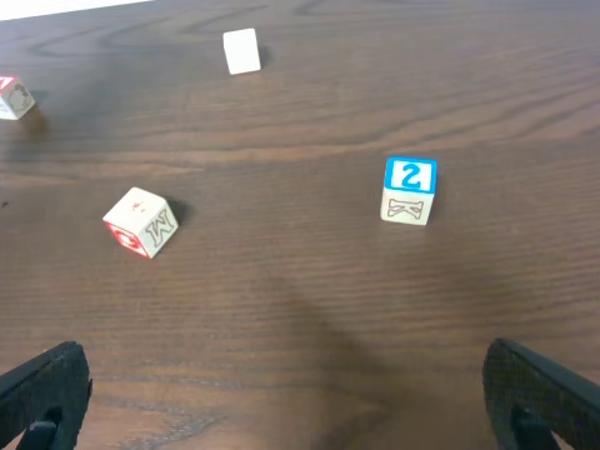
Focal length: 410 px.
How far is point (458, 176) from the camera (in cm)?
28.1
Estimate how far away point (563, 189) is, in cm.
26.4
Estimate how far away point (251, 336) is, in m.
0.226
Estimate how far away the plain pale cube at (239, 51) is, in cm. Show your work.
Physical size ≈ 3.1 cm
Endpoints: (226, 54), (258, 48)
Size in the image = √((258 - 226)² + (54 - 48)²) = 33 px
Depth = focal length · physical size / size in the image = 410 · 3.1 / 33 = 38.5 cm
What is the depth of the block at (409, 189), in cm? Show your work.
Physical size ≈ 4.1 cm
Endpoints: (405, 223), (413, 157)
Size in the image = √((413 - 405)² + (223 - 157)²) = 66 px
Depth = focal length · physical size / size in the image = 410 · 4.1 / 66 = 25.5 cm
